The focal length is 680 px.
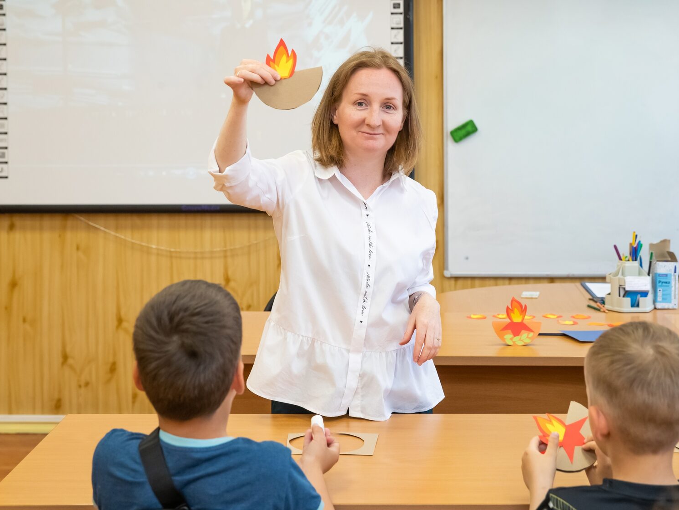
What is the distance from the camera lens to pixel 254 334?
7.46ft

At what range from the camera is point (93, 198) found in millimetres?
3488

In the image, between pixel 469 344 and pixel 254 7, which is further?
pixel 254 7

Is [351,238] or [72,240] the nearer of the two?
[351,238]

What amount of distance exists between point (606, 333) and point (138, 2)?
305 centimetres

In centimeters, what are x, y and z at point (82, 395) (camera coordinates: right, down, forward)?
(-136, 74, 363)

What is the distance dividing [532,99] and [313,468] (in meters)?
2.75

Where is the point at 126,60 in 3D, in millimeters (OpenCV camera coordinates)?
(-1056, -965, 3411)

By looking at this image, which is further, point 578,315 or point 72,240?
point 72,240

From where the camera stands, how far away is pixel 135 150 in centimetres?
345

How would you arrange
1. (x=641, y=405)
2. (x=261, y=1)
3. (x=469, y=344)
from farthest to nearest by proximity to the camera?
(x=261, y=1) → (x=469, y=344) → (x=641, y=405)

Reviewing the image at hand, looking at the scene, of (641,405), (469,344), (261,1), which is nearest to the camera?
(641,405)

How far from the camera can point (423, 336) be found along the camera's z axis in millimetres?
1363

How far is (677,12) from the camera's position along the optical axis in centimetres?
335

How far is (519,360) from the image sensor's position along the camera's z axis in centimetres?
189

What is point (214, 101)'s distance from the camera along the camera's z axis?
11.2 ft

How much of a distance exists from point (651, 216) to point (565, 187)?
1.51 feet

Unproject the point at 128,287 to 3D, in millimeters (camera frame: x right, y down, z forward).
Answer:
(-1098, 167, 3577)

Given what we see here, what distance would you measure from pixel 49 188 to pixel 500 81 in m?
2.34

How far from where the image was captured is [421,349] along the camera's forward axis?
1376mm

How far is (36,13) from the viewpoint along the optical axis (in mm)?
3402

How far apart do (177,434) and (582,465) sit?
68 centimetres

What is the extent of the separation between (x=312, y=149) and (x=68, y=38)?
2404 mm
